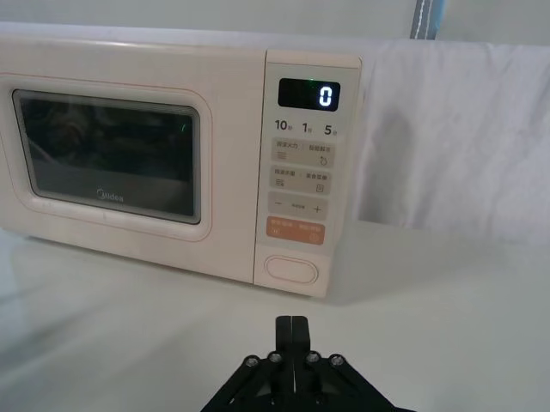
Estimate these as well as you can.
Prompt: How wide should I open the fingers to get around the display at pixel x=308, y=94 in cm? Answer in a sentence.
Response: A gripper closing on the display at pixel x=308, y=94 needs an opening of about 2.3cm.

Prompt: Based on this photo, what's the distance between the display at pixel x=308, y=94 and the button at pixel x=292, y=268 in cm? Reply in plain English.
Response: Straight-line distance, the display at pixel x=308, y=94 to the button at pixel x=292, y=268: 17.4cm.

Prompt: What is the maximum extent of the display at pixel x=308, y=94 in cm? Answer in a sentence.
Response: The maximum extent of the display at pixel x=308, y=94 is roughly 5.1cm.

Prompt: Does the button at pixel x=292, y=268 or the display at pixel x=308, y=94 sit farther from the camera? Answer in a sentence.
Response: Checking the button at pixel x=292, y=268 against the display at pixel x=308, y=94, the farther from the camera turns out to be the button.

Prompt: Measure the button at pixel x=292, y=268 for me, longest side. Give it in cm. Answer in a sentence.
Response: Based on the photo, the length of the button at pixel x=292, y=268 is estimated at 5.6cm.

